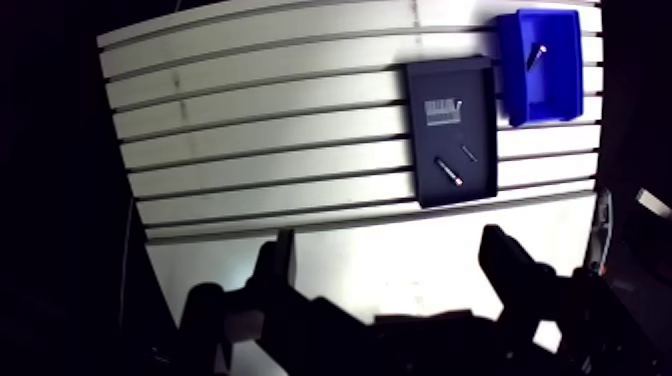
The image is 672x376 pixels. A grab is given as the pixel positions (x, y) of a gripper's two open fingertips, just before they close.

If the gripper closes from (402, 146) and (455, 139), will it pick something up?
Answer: Yes

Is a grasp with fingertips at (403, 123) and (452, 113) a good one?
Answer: Yes

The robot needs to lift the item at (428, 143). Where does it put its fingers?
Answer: [[402, 137], [455, 130]]

